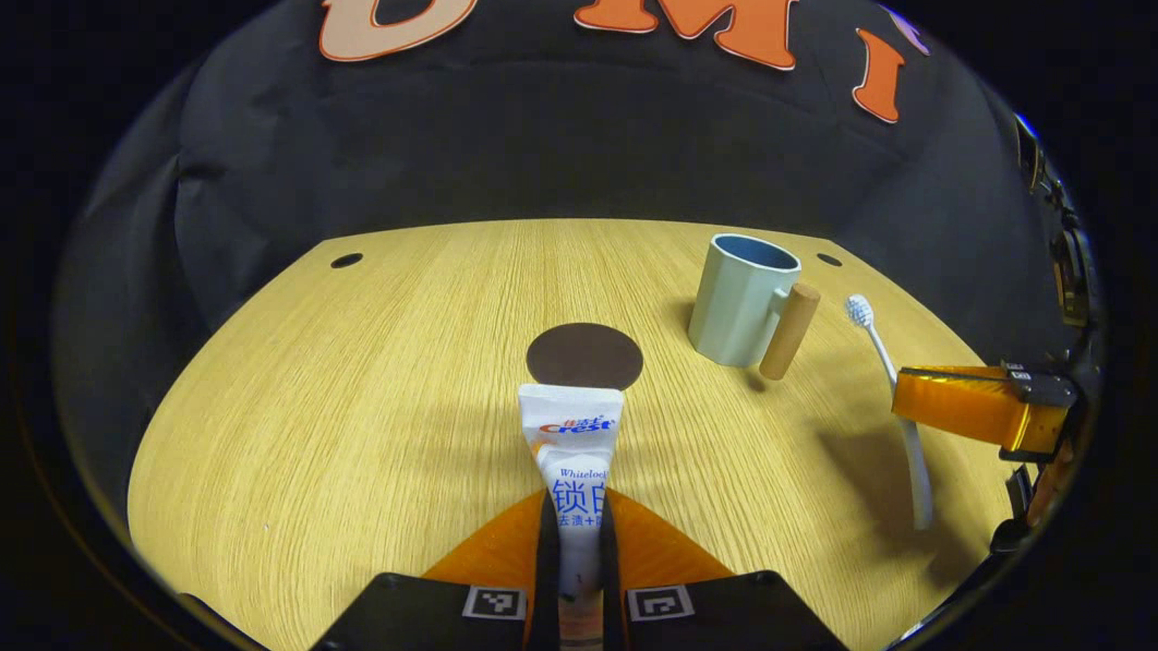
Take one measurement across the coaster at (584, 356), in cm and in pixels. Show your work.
True size ≈ 8.9 cm
Edge pixels: (527, 350), (642, 360)
Apparent size = sqrt((642 - 527)^2 + (360 - 350)^2) = 115 px
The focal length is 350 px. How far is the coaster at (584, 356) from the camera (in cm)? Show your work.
Depth = focal length * true size / apparent size = 350 * 8.9 / 115 = 27.1 cm
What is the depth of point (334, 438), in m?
0.19
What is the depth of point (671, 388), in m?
0.24
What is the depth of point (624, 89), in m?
0.35
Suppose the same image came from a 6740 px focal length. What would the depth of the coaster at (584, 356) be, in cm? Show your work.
Depth = focal length * true size / apparent size = 6740 * 8.9 / 115 = 521.6 cm
